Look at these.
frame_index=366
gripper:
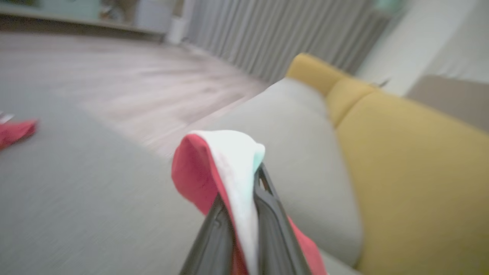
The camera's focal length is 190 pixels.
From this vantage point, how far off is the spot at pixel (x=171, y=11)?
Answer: 241 cm.
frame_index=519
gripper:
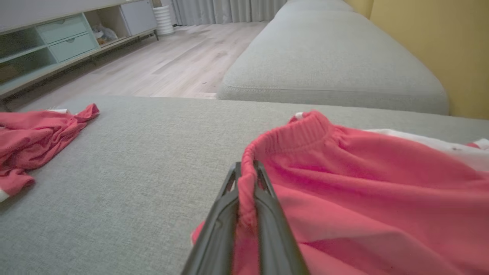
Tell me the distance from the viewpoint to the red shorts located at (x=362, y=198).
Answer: 14 cm.
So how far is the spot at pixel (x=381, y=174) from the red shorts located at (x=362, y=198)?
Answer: 3 cm.
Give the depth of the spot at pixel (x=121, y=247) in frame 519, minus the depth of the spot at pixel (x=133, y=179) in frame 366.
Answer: -14 cm.
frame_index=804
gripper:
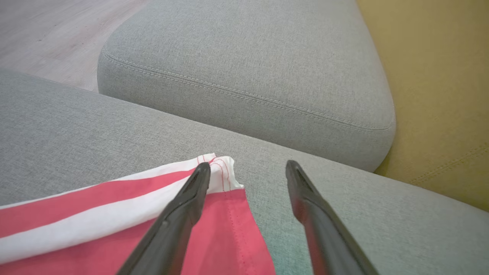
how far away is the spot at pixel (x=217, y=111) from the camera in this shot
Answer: 31 cm.
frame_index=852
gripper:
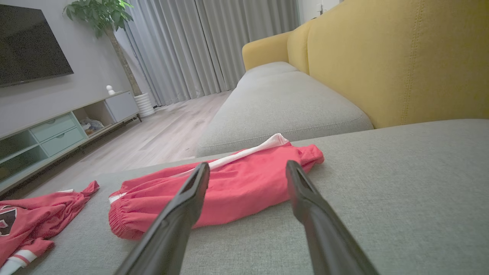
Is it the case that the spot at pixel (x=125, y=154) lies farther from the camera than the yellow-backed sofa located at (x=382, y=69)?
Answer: Yep.
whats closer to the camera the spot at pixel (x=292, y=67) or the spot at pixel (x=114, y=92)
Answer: The spot at pixel (x=292, y=67).
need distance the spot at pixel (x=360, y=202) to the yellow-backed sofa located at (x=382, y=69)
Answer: 45 cm.
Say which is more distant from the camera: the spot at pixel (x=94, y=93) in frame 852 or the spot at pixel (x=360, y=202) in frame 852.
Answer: The spot at pixel (x=94, y=93) in frame 852.
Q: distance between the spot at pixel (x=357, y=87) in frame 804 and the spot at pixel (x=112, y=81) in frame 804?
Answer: 42 cm.
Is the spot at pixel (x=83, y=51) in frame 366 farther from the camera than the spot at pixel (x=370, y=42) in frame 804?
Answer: Yep.
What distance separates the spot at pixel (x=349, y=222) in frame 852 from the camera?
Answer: 19 cm.
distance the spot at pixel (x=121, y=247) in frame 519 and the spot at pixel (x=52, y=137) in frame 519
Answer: 22 cm.
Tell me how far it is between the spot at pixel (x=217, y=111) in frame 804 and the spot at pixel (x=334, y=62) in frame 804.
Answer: 22 cm.
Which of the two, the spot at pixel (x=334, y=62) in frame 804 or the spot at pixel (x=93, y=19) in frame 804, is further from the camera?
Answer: The spot at pixel (x=93, y=19) in frame 804.
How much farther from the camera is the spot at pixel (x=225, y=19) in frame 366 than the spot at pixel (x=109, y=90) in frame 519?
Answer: 171 cm.
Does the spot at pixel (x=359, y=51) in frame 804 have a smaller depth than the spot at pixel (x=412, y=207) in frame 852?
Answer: Nope.
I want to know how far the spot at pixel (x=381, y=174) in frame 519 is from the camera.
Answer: 16 cm.
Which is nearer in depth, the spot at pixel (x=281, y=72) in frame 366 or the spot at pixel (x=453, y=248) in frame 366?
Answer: The spot at pixel (x=453, y=248) in frame 366.
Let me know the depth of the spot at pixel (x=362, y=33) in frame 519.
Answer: 65 cm.
